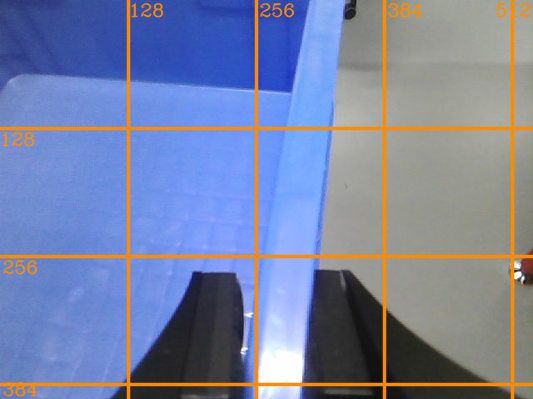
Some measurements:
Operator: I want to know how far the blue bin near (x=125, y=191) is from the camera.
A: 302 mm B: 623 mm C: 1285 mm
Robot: A: 302 mm
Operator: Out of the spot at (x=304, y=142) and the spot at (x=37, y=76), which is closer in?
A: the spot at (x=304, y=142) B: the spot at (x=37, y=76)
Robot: A: the spot at (x=304, y=142)
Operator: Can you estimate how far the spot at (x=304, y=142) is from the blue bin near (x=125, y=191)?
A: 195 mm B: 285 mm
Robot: A: 195 mm
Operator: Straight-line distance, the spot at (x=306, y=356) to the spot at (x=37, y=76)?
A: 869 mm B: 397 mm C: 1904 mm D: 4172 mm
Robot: B: 397 mm
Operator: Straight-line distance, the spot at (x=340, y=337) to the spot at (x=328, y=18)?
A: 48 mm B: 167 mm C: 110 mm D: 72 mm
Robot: B: 167 mm
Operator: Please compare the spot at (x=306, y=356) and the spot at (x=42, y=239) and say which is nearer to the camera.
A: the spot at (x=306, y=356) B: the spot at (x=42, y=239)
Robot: A: the spot at (x=306, y=356)
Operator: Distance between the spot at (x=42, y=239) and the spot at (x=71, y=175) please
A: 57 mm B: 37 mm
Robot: A: 57 mm
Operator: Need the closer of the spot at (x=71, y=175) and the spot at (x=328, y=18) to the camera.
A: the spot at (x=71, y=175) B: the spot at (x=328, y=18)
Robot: B: the spot at (x=328, y=18)
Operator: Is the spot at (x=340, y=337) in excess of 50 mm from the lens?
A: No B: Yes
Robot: B: Yes
